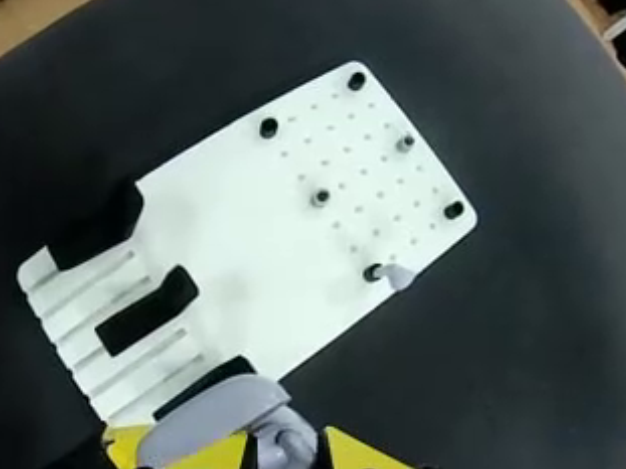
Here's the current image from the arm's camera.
* **width of the white board (centimetres):** 15.6
